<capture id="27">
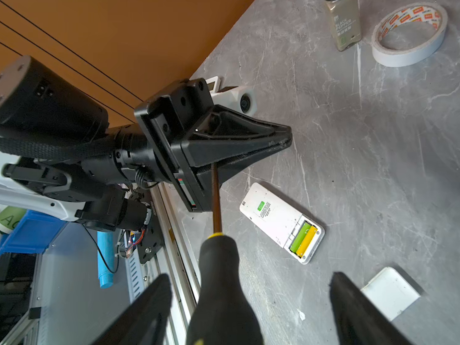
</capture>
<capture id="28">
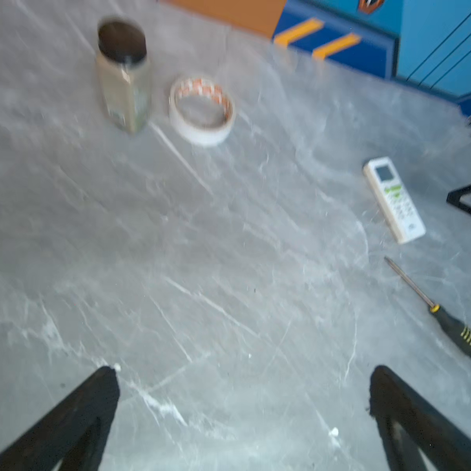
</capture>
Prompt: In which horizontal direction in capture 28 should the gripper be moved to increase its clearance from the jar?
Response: right

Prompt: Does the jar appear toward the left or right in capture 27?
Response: right

